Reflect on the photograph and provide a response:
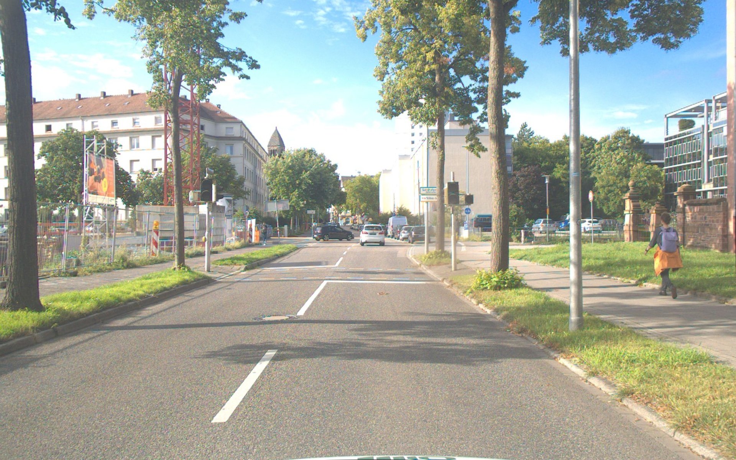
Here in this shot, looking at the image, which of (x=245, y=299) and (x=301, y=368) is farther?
(x=245, y=299)

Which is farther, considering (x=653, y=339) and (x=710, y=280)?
(x=710, y=280)

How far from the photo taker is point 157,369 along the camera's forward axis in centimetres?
715

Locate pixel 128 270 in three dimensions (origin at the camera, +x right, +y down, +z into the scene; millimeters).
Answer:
(-8547, 1482, 21559)

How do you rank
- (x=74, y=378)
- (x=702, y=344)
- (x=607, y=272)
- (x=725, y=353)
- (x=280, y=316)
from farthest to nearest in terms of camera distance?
(x=607, y=272) > (x=280, y=316) > (x=702, y=344) > (x=725, y=353) > (x=74, y=378)

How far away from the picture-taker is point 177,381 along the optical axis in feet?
21.1

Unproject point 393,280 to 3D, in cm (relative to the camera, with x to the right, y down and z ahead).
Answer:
(60, 162, 1928)

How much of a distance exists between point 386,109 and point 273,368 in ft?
71.0

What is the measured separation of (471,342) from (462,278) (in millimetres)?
9122

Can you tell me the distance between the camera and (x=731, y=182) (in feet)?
84.7

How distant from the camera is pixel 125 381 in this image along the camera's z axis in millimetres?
6496

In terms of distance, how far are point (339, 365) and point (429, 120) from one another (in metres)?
18.8

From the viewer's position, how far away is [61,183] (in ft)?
192

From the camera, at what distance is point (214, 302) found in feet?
44.9

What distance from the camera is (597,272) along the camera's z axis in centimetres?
1794

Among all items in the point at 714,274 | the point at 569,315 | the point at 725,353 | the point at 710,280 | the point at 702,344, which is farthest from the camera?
the point at 714,274

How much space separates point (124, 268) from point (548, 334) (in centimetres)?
1662

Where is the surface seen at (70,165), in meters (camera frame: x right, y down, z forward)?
(-27.43, -5.26, 56.00)

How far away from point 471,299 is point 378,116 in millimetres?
15899

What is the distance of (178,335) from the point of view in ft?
30.5

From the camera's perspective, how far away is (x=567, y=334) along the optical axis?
8.54m

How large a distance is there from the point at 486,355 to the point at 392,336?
1.69 metres

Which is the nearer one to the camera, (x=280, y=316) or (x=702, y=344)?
(x=702, y=344)
